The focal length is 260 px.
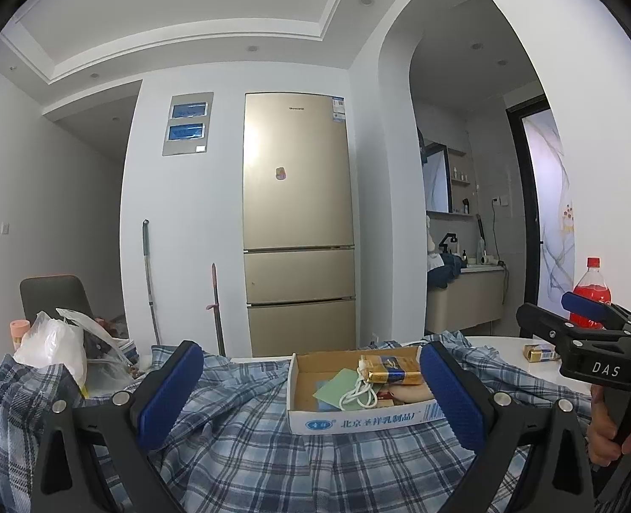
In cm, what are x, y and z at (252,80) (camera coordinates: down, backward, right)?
(-135.9, -162.9, -47.7)

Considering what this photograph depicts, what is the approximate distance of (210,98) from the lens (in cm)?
155.7

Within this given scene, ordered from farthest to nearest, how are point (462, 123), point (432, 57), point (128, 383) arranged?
point (462, 123) → point (432, 57) → point (128, 383)

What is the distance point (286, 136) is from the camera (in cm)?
118.3

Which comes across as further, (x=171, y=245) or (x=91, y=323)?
(x=171, y=245)

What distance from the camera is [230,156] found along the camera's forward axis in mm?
1615

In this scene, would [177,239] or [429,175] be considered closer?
[177,239]

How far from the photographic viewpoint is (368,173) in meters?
1.66

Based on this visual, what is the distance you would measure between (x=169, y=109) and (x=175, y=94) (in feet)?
0.49

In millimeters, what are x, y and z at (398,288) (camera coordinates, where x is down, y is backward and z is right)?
(179, -1419, 471)

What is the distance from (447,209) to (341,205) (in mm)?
1266

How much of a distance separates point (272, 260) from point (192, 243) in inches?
28.70

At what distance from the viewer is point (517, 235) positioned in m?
1.65

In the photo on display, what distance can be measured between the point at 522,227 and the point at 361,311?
4.923 feet

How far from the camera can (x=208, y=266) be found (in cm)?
160.0

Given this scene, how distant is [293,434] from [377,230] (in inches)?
56.10

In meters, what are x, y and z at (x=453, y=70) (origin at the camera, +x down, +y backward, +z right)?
(-1.483, -1.458, 1.090)

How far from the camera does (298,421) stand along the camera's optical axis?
0.27 m

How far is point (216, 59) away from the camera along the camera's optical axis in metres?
1.52

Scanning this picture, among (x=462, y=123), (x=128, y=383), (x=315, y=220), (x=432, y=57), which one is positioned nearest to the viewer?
(x=128, y=383)

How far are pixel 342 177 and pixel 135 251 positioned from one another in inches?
56.12

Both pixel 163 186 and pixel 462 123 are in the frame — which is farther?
pixel 462 123

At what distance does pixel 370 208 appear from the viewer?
1671mm
